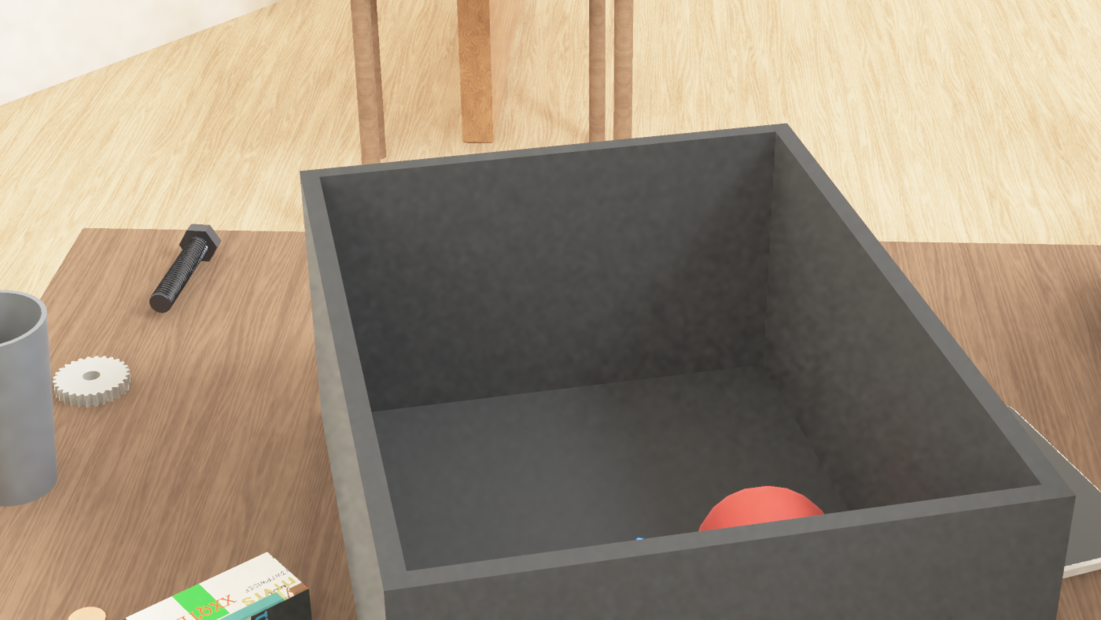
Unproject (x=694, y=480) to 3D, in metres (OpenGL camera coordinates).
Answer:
(0.086, -0.101, -1.090)

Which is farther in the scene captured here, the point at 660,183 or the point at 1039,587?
the point at 660,183

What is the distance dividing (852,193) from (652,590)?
231.3 centimetres

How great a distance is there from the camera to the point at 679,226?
1138 millimetres

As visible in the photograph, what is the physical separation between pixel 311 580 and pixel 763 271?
1.158ft

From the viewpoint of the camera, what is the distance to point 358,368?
2.909 feet

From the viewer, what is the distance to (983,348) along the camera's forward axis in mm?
1221

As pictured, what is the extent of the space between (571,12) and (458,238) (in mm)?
2701

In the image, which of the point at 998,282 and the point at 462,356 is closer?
the point at 462,356

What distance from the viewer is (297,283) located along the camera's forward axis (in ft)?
4.30

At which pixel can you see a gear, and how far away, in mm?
(92,381), 1183 mm

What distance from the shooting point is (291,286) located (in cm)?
130.6

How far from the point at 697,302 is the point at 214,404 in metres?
0.32

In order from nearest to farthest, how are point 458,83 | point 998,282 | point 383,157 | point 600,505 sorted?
1. point 600,505
2. point 998,282
3. point 383,157
4. point 458,83

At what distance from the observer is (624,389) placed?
3.863ft

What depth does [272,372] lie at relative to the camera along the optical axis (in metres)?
1.21

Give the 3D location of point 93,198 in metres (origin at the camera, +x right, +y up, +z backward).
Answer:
(-0.758, 0.184, -3.034)

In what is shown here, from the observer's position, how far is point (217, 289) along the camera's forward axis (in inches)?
51.37
